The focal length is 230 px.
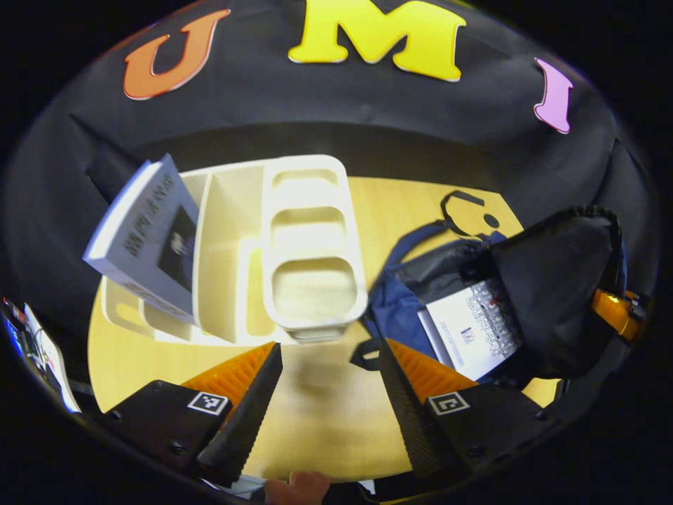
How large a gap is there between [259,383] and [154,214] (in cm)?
20.4

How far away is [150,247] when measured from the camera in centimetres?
16.0

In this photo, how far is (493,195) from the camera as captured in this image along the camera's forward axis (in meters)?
0.542

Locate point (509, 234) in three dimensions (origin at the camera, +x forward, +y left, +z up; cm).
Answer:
(45.8, -46.1, 5.6)

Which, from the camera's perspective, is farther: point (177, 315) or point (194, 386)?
point (177, 315)

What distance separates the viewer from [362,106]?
1.119 feet

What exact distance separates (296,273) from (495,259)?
30.2cm

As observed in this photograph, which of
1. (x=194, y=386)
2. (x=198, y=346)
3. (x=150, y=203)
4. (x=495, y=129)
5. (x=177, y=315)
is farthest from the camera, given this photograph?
(x=495, y=129)

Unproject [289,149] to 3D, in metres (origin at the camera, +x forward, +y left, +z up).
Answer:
(0.430, 0.102, 0.255)

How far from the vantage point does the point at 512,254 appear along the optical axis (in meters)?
0.251

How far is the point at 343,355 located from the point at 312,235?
0.665 feet

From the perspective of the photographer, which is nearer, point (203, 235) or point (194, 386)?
point (194, 386)

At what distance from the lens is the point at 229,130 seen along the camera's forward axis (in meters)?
0.362

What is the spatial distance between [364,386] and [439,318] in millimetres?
153

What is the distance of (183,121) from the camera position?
0.310 meters

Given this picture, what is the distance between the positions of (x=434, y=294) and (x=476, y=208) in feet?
1.156

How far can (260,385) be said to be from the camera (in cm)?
8.6

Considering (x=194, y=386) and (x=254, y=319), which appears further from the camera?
(x=254, y=319)

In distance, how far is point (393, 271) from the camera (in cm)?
33.8

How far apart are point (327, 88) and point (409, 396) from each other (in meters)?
0.480

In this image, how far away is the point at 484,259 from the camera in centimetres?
31.2

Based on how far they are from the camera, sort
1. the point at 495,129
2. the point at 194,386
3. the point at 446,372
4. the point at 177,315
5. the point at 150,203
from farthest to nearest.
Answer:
the point at 495,129 → the point at 177,315 → the point at 150,203 → the point at 446,372 → the point at 194,386

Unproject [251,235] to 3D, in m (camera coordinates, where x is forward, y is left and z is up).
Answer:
(0.358, 0.145, 0.034)
